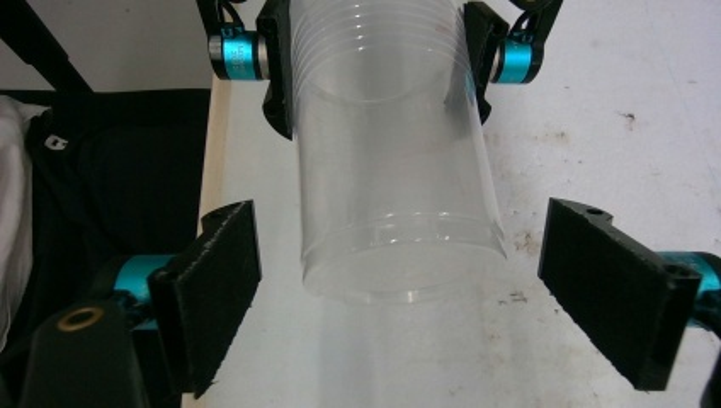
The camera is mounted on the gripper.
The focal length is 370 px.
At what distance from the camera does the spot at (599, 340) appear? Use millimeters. 81 mm
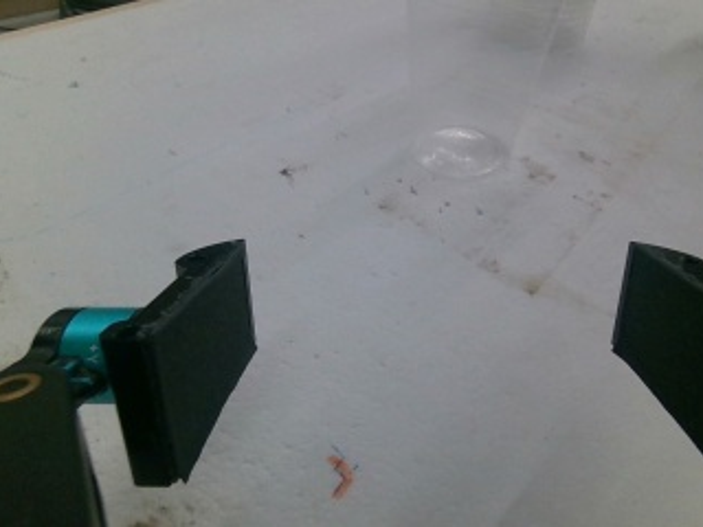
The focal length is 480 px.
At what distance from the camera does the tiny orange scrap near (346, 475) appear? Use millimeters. 127 mm
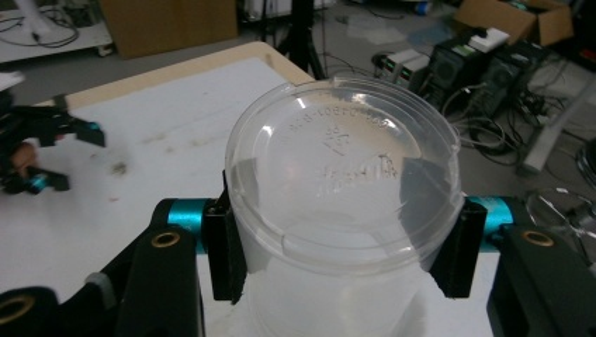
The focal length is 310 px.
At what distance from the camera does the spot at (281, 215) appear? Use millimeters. 75 mm
